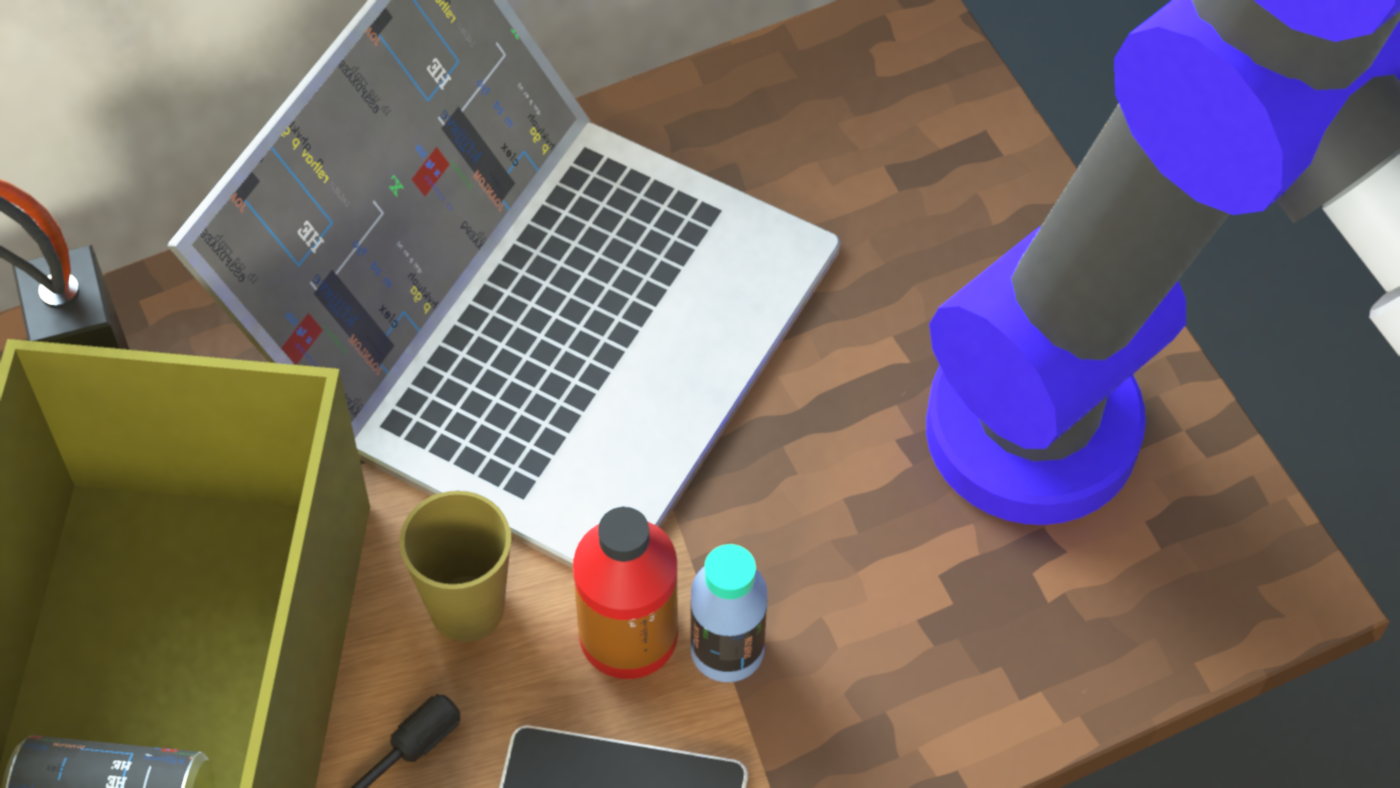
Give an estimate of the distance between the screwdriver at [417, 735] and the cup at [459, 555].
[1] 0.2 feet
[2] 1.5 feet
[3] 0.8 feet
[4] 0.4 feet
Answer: 4
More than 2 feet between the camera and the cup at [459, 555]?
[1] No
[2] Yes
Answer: 2
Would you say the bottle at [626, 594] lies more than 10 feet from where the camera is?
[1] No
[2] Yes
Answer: 1
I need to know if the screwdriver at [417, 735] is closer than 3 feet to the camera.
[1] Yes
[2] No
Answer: 2
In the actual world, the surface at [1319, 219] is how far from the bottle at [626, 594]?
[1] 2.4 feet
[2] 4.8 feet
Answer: 2
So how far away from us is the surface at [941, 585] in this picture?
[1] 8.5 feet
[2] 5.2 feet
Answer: 2
